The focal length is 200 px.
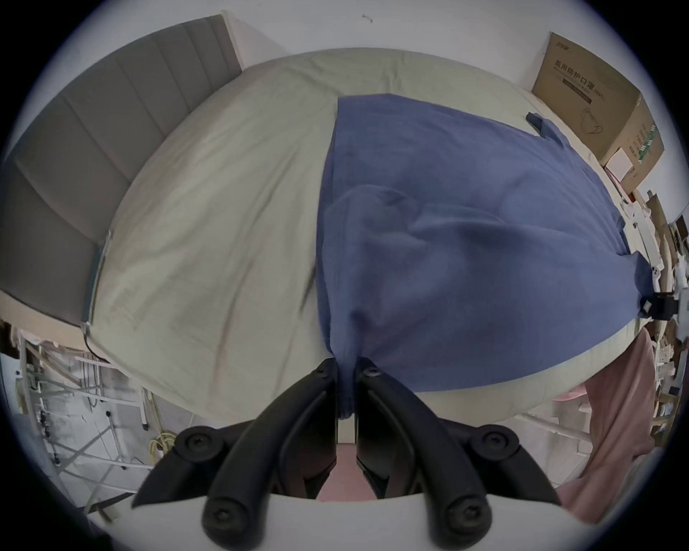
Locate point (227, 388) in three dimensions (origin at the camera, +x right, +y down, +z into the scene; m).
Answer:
(-0.084, 0.081, 0.117)

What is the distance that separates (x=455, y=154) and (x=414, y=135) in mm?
52

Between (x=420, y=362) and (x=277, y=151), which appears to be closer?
(x=420, y=362)

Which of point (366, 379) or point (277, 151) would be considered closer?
point (366, 379)

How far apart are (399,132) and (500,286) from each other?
0.198 meters

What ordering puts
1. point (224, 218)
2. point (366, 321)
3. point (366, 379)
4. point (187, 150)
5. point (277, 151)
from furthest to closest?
point (187, 150) → point (277, 151) → point (224, 218) → point (366, 321) → point (366, 379)

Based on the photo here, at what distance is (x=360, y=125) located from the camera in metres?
0.206

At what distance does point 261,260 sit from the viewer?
15.1 centimetres

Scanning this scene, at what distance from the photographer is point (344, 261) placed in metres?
0.140

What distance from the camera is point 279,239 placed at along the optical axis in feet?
0.513

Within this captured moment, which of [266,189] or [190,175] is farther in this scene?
[190,175]

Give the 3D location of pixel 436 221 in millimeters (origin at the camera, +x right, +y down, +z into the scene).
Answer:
(74, -45, 150)

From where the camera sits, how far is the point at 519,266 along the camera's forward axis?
138 millimetres

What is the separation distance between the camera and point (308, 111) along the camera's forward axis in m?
0.236

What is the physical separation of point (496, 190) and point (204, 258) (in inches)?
11.57

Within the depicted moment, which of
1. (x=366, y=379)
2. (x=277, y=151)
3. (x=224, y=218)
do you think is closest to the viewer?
(x=366, y=379)

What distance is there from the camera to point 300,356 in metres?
0.127

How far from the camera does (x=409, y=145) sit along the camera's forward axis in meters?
0.186

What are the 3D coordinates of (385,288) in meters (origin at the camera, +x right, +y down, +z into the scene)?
(0.028, 0.008, 0.135)

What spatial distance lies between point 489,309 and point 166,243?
1.030 ft

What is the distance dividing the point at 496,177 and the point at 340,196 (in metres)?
0.179

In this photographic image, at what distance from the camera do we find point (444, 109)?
214mm

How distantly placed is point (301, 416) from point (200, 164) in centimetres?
32.2
